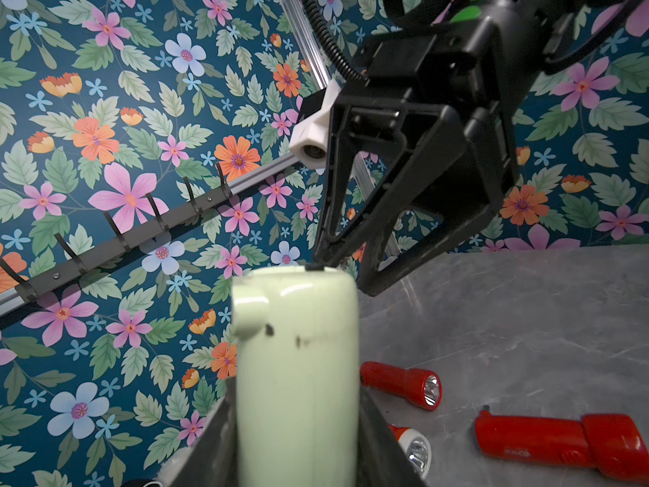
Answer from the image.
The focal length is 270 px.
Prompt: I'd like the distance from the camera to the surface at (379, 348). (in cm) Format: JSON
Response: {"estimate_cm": 53.3}

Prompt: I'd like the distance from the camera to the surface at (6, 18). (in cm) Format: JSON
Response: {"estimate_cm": 42.3}

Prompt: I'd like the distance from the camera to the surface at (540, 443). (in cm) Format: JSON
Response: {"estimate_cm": 27.0}

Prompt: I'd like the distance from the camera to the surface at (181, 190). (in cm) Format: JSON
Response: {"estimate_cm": 57.0}

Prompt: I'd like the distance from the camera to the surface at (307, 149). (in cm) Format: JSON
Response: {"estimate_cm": 21.9}

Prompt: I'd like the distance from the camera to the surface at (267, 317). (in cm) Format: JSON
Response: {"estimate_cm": 6.9}

